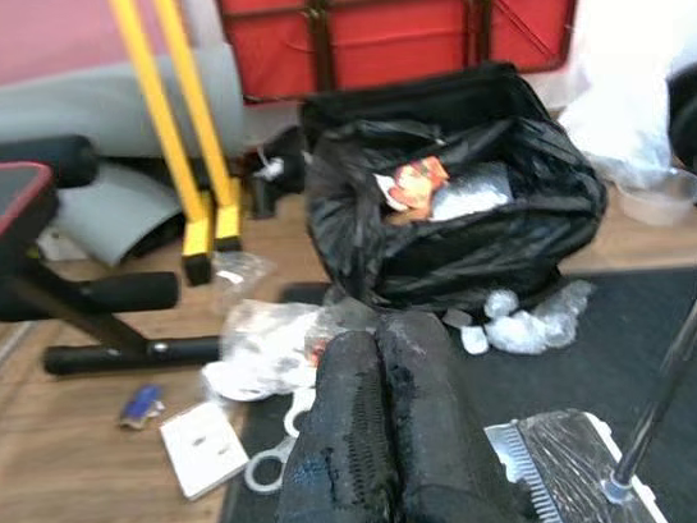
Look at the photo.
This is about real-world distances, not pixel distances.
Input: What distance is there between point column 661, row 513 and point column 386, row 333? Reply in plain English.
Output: The distance is about 76.8 centimetres.
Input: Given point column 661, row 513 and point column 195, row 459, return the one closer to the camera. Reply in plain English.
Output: Point column 661, row 513.
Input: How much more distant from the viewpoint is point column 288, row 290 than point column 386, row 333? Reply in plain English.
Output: It's 99.1 centimetres deeper.
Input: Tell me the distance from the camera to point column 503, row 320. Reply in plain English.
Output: 85.7 centimetres or so.
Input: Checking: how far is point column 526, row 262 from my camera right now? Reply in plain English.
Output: Estimated at 85.6 centimetres.
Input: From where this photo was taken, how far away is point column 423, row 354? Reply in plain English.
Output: Roughly 7.6 centimetres from the viewpoint.
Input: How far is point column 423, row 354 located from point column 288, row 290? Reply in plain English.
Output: ~100.5 centimetres
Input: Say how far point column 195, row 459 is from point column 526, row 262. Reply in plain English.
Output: 60.8 centimetres or so.
